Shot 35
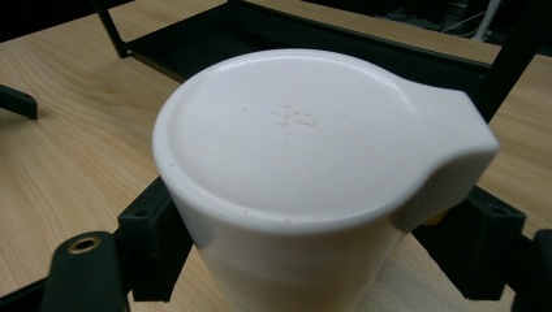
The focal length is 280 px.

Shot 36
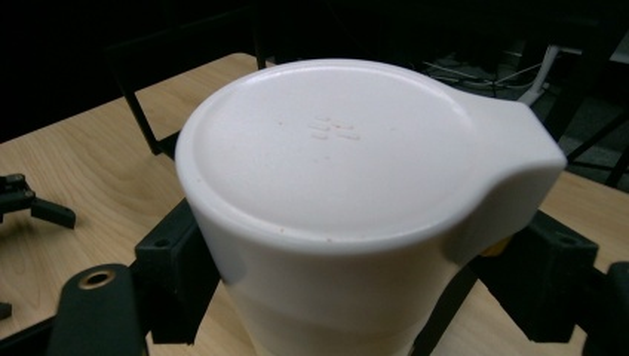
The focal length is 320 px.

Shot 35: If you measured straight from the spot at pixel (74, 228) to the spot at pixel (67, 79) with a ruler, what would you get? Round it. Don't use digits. Twenty centimetres
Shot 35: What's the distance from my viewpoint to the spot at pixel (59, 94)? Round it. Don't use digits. Twenty-eight centimetres
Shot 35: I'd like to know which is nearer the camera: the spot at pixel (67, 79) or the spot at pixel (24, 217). The spot at pixel (24, 217)
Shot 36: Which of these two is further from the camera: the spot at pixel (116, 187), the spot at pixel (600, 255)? The spot at pixel (116, 187)
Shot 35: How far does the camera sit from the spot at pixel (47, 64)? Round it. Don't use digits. Thirty-two centimetres
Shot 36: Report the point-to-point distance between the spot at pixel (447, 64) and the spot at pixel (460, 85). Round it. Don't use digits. Twenty-three centimetres
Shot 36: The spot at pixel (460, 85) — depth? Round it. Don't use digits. One hundred eighty centimetres
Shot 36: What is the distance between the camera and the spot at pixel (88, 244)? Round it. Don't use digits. Twenty-nine centimetres
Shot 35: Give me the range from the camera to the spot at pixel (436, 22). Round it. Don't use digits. One hundred seventy-five centimetres
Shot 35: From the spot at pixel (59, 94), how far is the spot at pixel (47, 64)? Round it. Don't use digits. Eight centimetres
